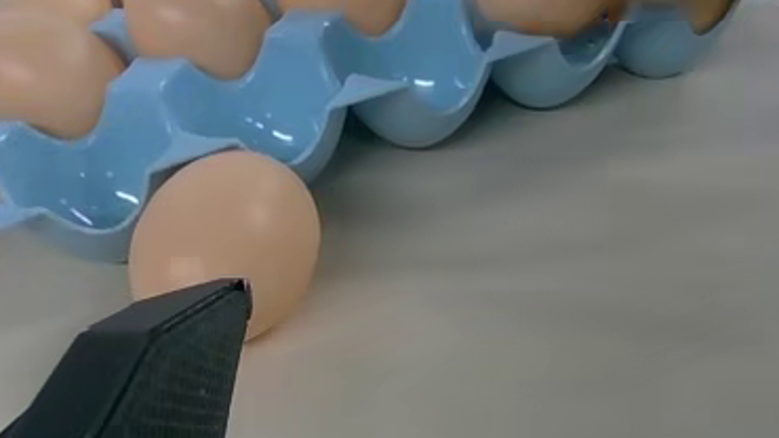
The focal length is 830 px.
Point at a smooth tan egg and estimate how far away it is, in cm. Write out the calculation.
Location: (232, 215)
Endpoints: (147, 208), (313, 267)
Size in pixels = √((313 − 147)² + (267 − 208)²) = 176 px
True size ≈ 3.9 cm
Distance from the camera = focal length × true size ÷ size in pixels = 830 × 3.9 ÷ 176 = 18.4 cm
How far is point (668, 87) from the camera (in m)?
0.285
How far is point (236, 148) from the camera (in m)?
0.206
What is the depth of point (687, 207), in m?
0.230
